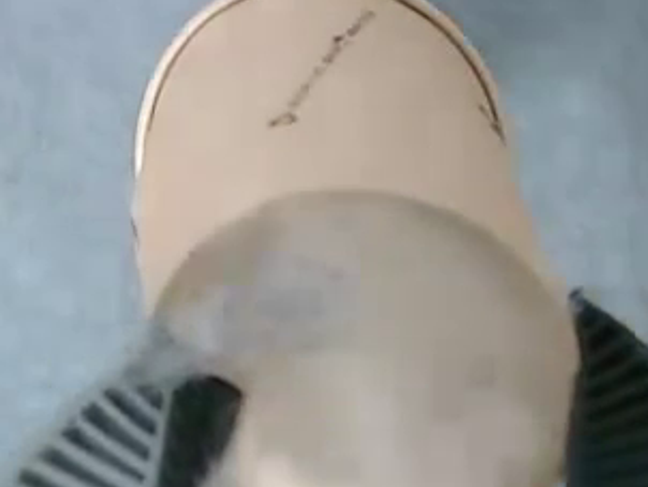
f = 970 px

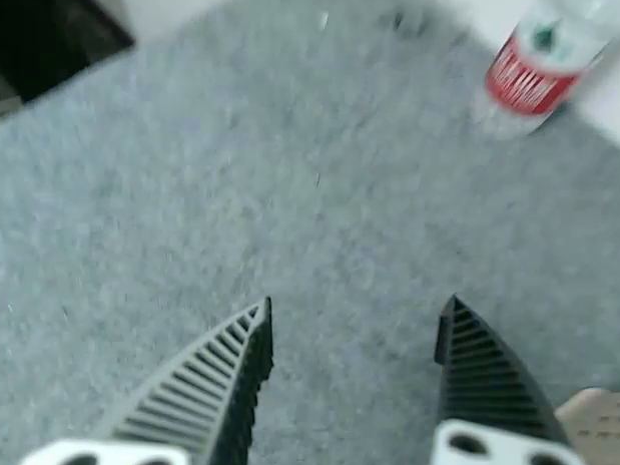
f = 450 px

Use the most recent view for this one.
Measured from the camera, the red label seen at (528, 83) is 33.2 centimetres away.
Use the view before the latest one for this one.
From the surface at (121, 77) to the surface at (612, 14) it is 13.9 centimetres.
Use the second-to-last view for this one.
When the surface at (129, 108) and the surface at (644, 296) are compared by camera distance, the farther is the surface at (129, 108).
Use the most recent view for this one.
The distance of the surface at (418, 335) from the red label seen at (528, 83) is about 19.7 centimetres.
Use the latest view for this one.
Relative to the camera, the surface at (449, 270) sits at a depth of 33.5 centimetres.
